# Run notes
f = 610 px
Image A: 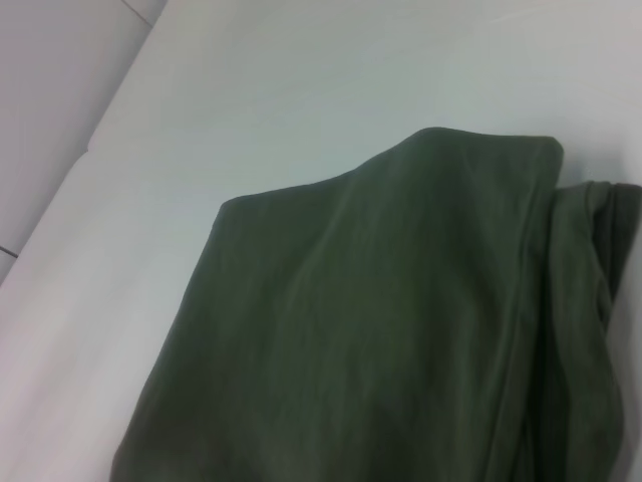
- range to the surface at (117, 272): 55.3 cm.
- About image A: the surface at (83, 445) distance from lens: 43.8 cm.
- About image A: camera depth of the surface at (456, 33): 39.6 cm.
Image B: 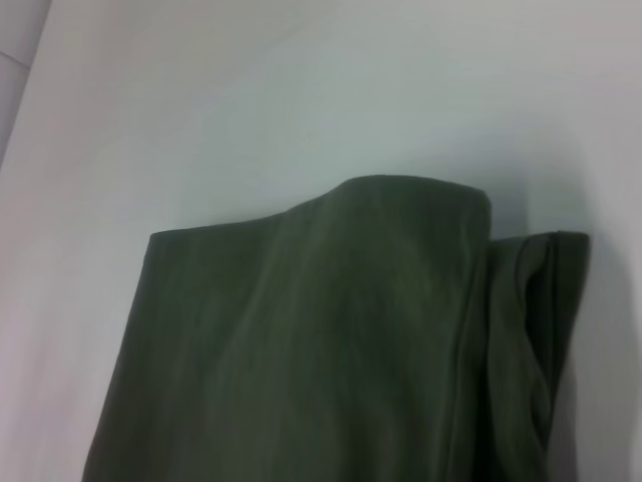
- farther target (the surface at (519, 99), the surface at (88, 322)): The surface at (88, 322).
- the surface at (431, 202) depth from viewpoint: 22.8 cm.
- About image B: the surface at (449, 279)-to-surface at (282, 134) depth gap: 15.9 cm.
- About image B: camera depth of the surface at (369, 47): 34.0 cm.
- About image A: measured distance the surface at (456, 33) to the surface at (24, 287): 55.3 cm.
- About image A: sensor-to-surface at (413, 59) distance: 41.3 cm.
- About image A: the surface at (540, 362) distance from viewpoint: 22.0 cm.
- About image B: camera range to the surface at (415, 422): 20.4 cm.
